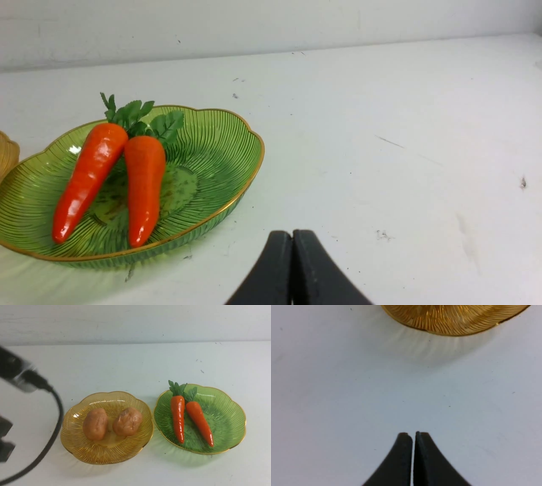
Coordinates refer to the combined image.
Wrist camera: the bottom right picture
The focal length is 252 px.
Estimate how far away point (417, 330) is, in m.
0.376
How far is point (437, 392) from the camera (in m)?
0.357
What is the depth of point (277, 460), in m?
0.362
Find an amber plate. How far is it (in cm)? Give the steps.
Location: (459, 323)
Edge pixels: (383, 310), (524, 310)
Size in pixels = 524 - 383 = 141 px
Physical size ≈ 18.6 cm
Distance from the camera = focal length × physical size / size in pixels = 252 × 18.6 / 141 = 33.2 cm
